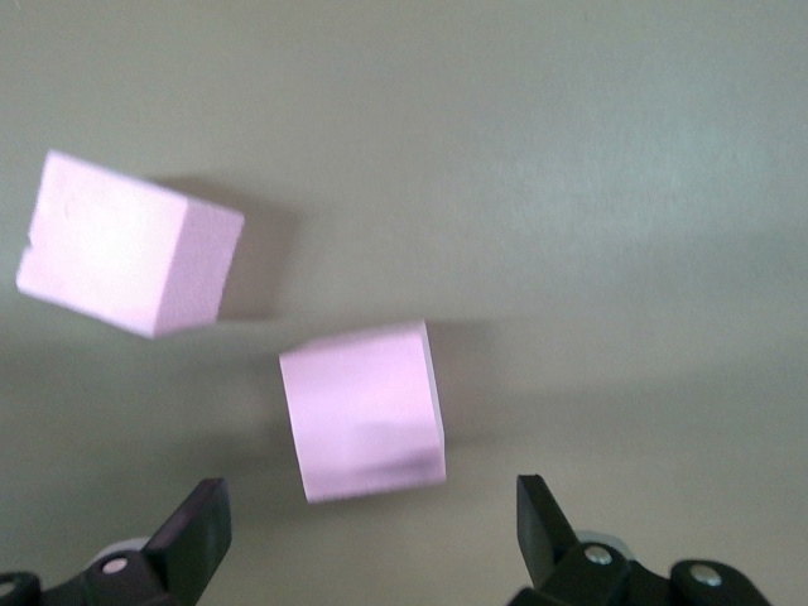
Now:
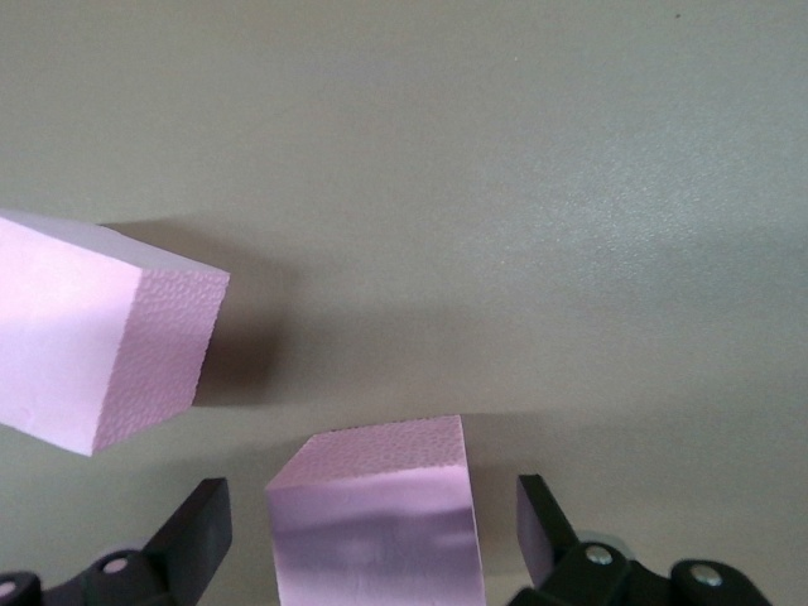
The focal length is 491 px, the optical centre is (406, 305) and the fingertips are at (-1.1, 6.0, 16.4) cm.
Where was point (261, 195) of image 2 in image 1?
[269, 154]
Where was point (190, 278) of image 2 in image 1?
[217, 215]
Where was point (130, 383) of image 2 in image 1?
[178, 289]
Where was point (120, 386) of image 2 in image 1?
[171, 290]
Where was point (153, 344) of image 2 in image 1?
[193, 262]
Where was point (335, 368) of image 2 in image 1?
[326, 289]
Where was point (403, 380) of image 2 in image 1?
[380, 298]
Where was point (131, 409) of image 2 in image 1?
[177, 309]
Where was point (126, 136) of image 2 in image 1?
[160, 108]
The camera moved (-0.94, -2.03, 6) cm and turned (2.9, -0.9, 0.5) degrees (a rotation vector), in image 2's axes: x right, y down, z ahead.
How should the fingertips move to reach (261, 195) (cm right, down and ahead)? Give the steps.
In image 1: (269, 154)
Lens distortion: small, but the parallax is too slight for a reliable depth
Estimated depth ≈ 19.8 cm
Right of the camera = (x − centre x) × depth ÷ focal length = (261 − 406) × 19.8 ÷ 491 = -5.8 cm
Down from the camera = (y − centre y) × depth ÷ focal length = (195 − 305) × 19.8 ÷ 491 = -4.4 cm
From the fingertips = (right, down, depth) − fingertips = (-5.8, -4.4, 19.8) − (-1.1, 6.0, 16.4) = (-4.7, -10.4, 3.4) cm
Between the fingers? no
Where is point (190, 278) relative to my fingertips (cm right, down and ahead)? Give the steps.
In image 1: (217, 215)
Lens distortion: small
Corrected for the turn = (217, 215) rotated by (-2.9, 0.9, -0.5) degrees = (227, 243)
Parallax in x = 227 − 190 = 37 px
Pixels from centre = 227 − 406 = -179 px
Depth = (focal length × move right − pixels from centre × move ahead) ÷ parallax = (491 × (-0.94) − (-179) × 6) ÷ 37 = (-461.54 − (-1074)) ÷ 37 = 612.46 ÷ 37 = 16.6 cm
Right of the camera = (x − centre x) × depth ÷ focal length = (190 − 406) × 16.6 ÷ 491 = -7.3 cm
Down from the camera = (y − centre y) × depth ÷ focal length = (278 − 305) × 16.6 ÷ 491 = -0.9 cm
From the fingertips = (right, down, depth) − fingertips = (-7.3, -0.9, 16.6) − (-1.1, 6.0, 16.4) = (-6.2, -6.9, 0.2) cm
Between the fingers? no
